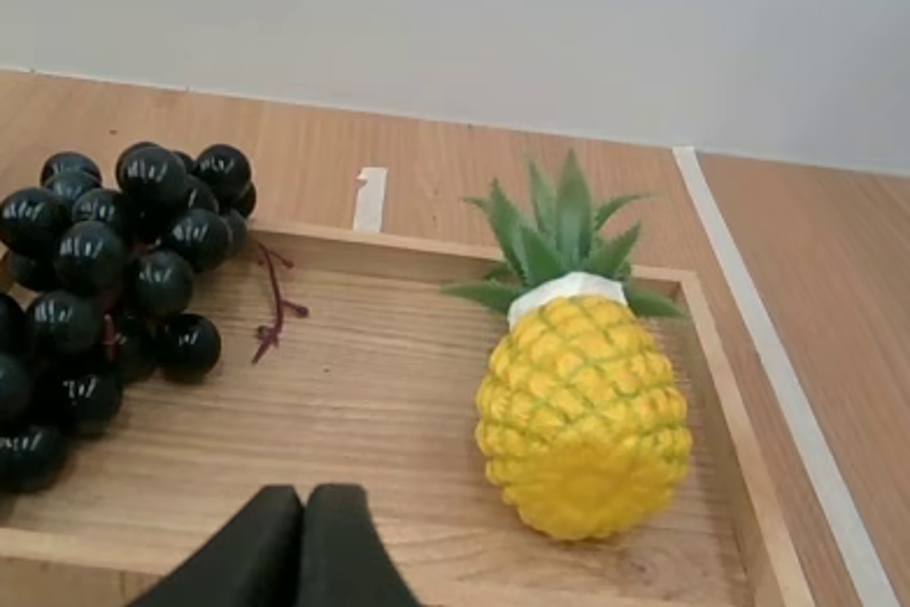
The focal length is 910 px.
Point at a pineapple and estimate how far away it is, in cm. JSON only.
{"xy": [580, 410], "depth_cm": 22.8}
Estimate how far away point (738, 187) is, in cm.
46.9
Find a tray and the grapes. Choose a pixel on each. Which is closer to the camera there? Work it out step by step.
Tray: pixel (389, 433), depth ≈ 28.8 cm
Grapes: pixel (73, 329), depth ≈ 25.1 cm
Comparison: 25.1 < 28.8
Closer: grapes
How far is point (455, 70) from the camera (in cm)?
47.4
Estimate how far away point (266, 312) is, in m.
0.329
